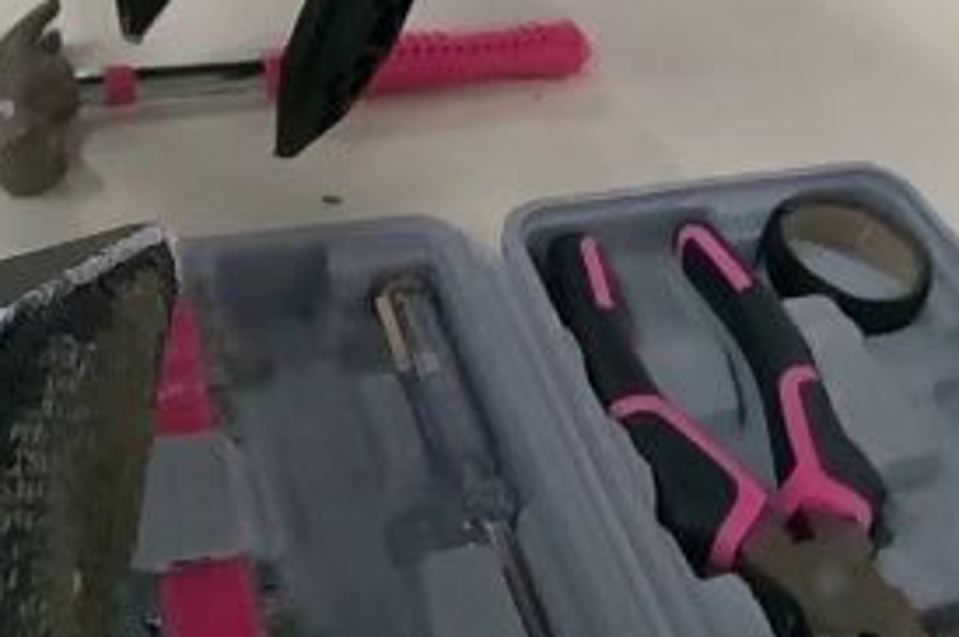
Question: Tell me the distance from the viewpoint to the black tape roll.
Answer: 36.0 centimetres

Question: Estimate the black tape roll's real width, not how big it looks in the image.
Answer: 4.2 centimetres

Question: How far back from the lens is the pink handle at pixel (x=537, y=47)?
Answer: 42.5 centimetres

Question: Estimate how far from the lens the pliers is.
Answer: 27.4 centimetres

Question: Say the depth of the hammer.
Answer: 37.5 centimetres

